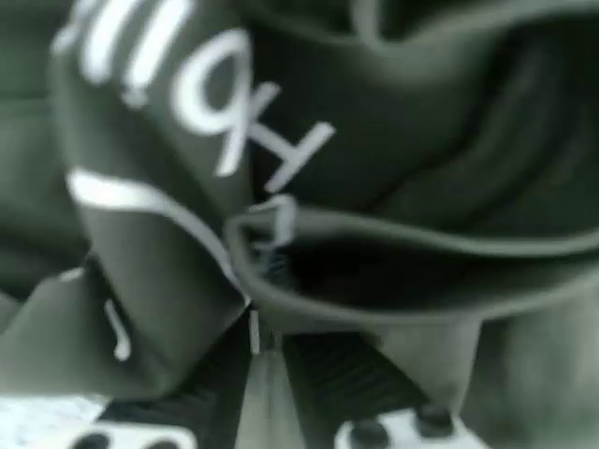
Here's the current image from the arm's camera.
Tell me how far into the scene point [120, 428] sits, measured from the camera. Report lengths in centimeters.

I'd say 7.3 cm.

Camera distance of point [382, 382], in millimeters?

Maybe 90 mm.

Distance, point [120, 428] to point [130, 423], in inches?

0.2 in

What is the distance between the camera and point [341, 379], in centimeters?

That's 9.3 cm.

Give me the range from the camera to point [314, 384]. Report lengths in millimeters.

That's 92 mm.

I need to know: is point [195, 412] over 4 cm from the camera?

yes

